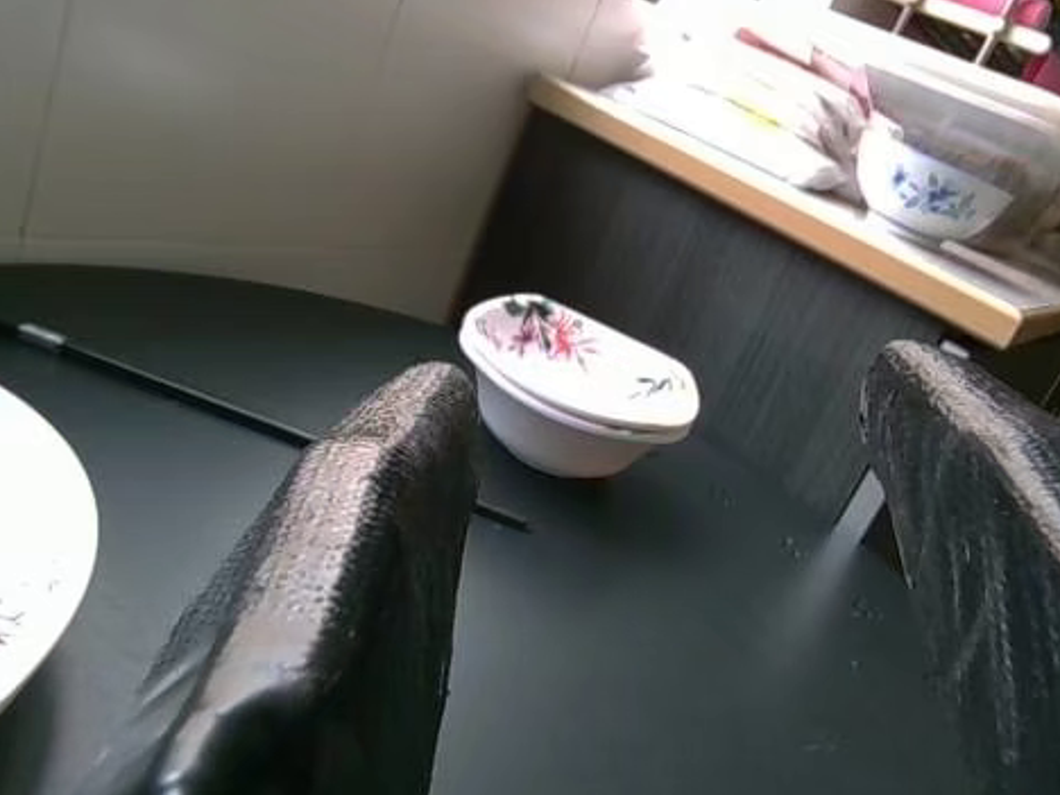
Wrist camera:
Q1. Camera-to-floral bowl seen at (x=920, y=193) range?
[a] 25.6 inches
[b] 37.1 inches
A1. a

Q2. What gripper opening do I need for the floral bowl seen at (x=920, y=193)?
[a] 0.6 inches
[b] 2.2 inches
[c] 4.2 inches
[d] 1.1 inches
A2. b

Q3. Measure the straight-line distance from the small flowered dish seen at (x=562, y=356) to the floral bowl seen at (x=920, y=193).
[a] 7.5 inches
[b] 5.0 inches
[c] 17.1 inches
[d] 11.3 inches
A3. d

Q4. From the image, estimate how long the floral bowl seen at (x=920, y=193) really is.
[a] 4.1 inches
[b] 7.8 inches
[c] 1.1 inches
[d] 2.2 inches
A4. a

